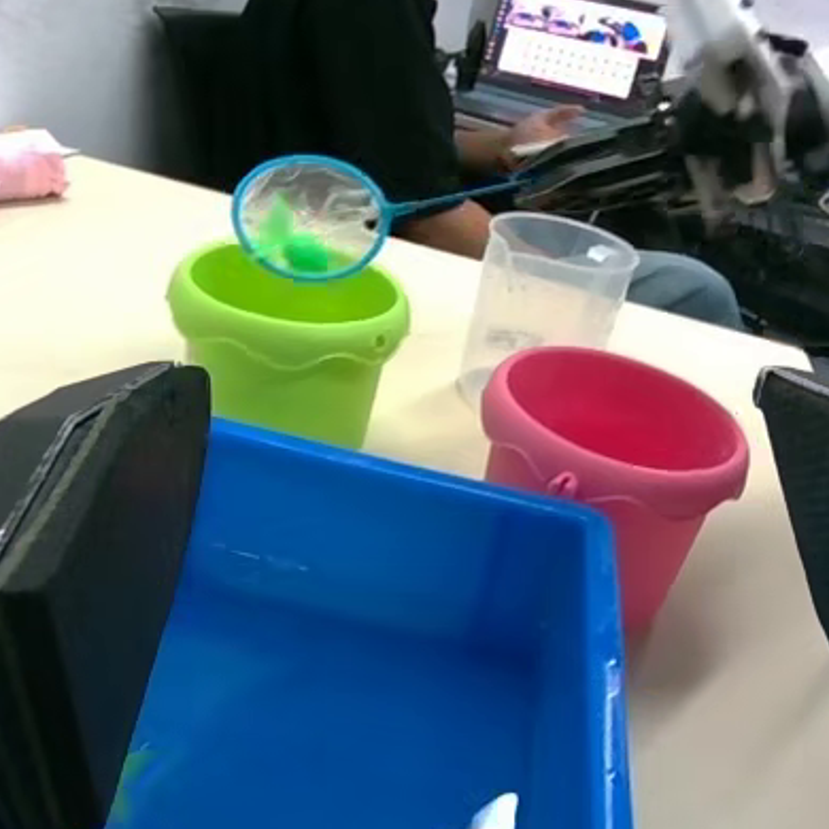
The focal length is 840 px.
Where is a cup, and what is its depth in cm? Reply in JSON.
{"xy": [579, 283], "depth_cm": 43.3}
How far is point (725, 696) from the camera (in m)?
0.33
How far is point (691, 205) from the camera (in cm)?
40.9
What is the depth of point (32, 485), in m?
0.07
